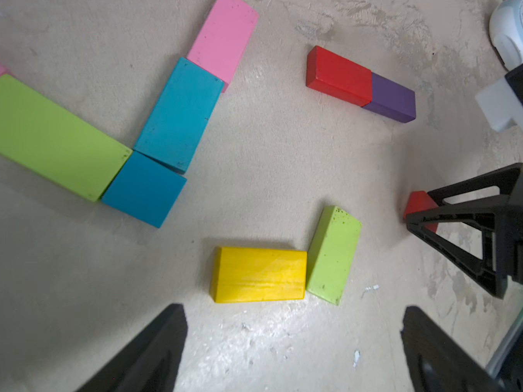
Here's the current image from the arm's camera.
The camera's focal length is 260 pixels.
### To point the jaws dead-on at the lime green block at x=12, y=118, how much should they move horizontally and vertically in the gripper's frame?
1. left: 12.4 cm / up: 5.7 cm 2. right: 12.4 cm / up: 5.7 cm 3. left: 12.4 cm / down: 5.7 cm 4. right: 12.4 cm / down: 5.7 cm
1

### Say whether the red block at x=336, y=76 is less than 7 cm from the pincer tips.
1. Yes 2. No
2

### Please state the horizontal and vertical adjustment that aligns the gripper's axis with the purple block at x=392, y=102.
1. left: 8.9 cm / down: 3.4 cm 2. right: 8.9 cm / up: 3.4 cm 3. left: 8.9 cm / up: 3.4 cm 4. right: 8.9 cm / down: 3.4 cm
2

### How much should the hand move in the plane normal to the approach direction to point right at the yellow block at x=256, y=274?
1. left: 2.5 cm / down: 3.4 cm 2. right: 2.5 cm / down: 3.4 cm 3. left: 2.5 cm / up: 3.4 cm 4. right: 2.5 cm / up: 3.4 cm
1

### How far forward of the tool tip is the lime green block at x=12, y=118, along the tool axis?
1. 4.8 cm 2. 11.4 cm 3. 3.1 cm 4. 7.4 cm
1

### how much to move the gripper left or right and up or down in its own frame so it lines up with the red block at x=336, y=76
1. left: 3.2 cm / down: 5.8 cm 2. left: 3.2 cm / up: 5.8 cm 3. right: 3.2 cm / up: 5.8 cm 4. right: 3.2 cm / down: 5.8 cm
3

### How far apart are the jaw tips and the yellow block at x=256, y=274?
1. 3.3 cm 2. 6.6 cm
2

